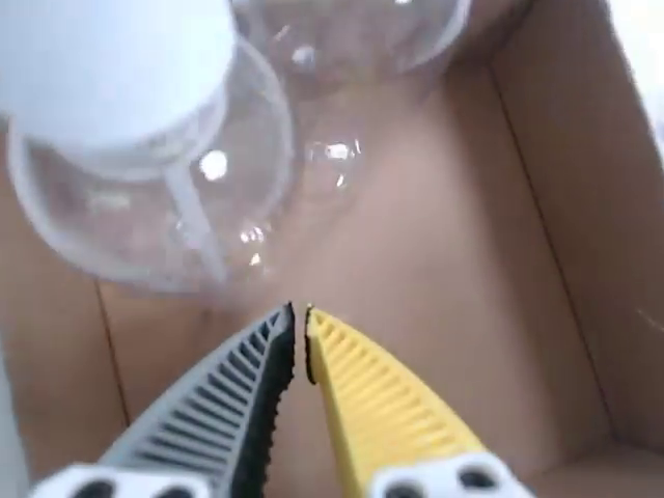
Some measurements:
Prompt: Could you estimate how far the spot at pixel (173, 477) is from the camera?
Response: 7.3 cm

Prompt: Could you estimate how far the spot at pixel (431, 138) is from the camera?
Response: 17.0 cm

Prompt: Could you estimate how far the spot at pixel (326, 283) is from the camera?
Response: 15.4 cm

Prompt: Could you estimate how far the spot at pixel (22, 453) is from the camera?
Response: 13.1 cm

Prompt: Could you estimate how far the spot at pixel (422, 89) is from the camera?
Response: 17.3 cm

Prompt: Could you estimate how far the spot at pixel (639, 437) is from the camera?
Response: 15.1 cm

